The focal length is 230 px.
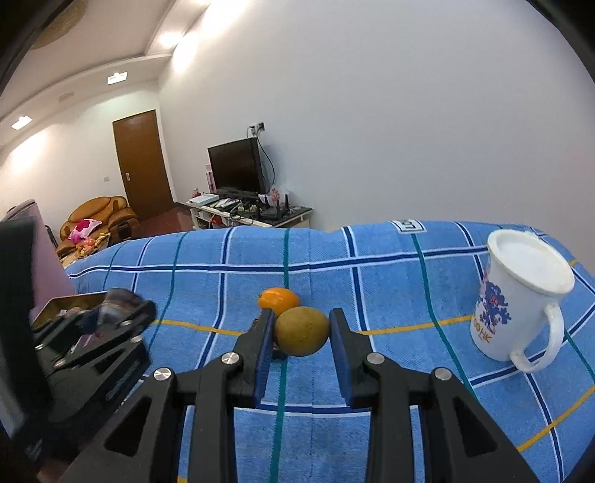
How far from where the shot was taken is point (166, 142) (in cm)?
323.0

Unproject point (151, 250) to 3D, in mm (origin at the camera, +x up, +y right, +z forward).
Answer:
(9, -231, 301)

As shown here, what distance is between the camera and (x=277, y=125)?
1.445m

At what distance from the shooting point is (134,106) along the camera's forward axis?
2.654m

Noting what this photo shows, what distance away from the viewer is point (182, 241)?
29.8 cm

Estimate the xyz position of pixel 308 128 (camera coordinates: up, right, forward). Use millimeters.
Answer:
(805, 56, 1287)

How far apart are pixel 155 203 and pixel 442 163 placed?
440.3 centimetres

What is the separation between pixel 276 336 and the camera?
110 mm

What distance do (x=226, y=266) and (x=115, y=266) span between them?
0.223m

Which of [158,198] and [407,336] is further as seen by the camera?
[158,198]

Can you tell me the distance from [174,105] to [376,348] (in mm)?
3848

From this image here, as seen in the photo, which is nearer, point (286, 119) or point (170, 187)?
point (286, 119)

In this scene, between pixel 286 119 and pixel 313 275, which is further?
pixel 286 119

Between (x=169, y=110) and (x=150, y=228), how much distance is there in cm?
198.9

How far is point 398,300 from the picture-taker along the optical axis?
223 millimetres

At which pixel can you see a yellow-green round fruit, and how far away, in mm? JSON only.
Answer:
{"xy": [302, 331], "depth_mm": 106}

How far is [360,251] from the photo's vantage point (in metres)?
0.246

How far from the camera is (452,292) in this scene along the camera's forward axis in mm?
213
